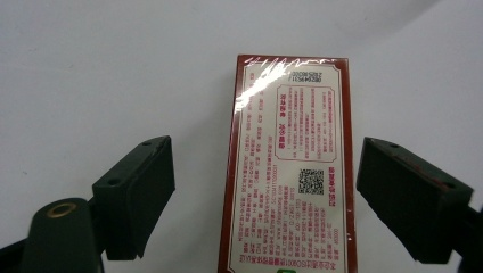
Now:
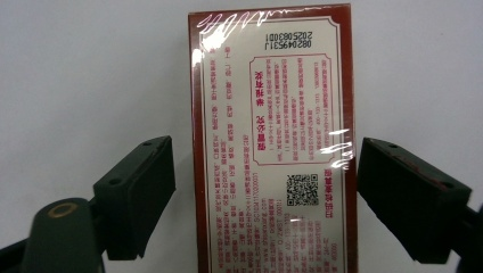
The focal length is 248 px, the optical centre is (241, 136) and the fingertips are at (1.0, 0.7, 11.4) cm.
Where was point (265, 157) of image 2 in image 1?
[284, 154]
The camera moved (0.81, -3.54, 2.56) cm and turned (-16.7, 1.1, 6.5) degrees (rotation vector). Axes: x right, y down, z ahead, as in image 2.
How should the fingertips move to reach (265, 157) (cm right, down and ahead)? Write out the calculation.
Match in image 1: (284, 154)
Lens distortion: small
With the camera's turn undone = (284, 154) rotated by (16.7, -1.1, -6.5) degrees = (278, 76)
Disparity in y = 76 - 157 = -81 px
Pixels from centre = 76 - 136 = -60 px
Depth = (focal length × move down - pixels from centre × move ahead) / disparity = (248 × (-3.54) - (-60) × 2.56) / (-81) = (-877.92 - (-153.6)) / (-81) = -724.32 / (-81) = 8.9 cm
Right of the camera = (x - centre x) × depth / focal length = (265 - 241) × 8.9 / 248 = 0.9 cm
Down from the camera = (y - centre y) × depth / focal length = (157 - 136) × 8.9 / 248 = 0.8 cm
From the fingertips = (right, down, depth) - fingertips = (0.9, 0.8, 8.9) - (1.0, 0.7, 11.4) = (-0.1, 0.1, -2.5) cm
Would the fingertips close on that exact spot? yes
